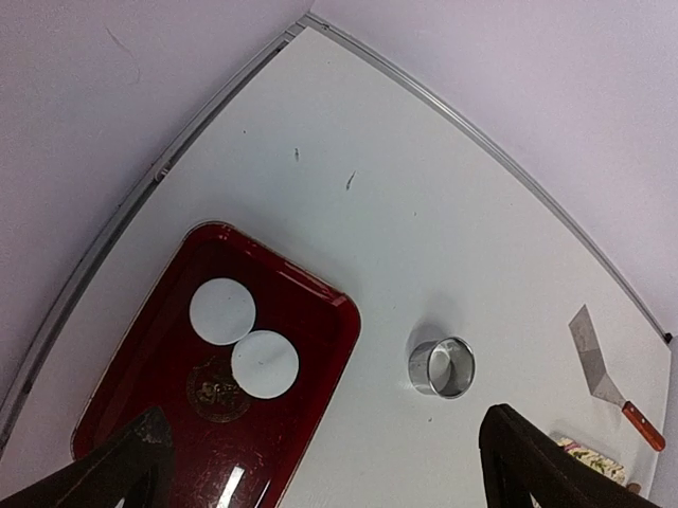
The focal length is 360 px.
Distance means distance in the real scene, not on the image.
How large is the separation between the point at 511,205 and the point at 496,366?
22.9 cm

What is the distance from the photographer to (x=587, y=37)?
0.31 meters

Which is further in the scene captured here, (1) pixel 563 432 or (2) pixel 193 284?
(1) pixel 563 432

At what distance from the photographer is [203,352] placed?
0.27 metres

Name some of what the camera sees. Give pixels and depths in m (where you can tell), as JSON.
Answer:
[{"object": "ring cutter", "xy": [442, 366]}, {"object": "red tray", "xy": [319, 291], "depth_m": 0.317}]

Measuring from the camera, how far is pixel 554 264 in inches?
18.76

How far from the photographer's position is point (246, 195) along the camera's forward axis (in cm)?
33.1

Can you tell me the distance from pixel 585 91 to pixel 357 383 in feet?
1.52

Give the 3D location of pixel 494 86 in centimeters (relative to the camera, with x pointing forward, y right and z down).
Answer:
(43.8, 23.2, -22.8)

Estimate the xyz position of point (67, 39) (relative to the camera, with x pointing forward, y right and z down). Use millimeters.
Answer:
(118, -124, -98)

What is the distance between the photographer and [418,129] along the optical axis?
443mm

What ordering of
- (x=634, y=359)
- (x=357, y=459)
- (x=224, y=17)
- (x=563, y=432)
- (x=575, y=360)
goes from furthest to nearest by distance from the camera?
(x=634, y=359) → (x=575, y=360) → (x=563, y=432) → (x=357, y=459) → (x=224, y=17)

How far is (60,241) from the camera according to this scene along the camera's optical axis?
0.22 metres

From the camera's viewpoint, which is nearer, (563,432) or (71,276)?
(71,276)

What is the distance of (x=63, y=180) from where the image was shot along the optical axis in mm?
187

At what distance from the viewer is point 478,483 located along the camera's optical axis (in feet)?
1.09

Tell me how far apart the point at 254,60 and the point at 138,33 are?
9.22 inches

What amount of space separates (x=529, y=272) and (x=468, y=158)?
0.590 feet
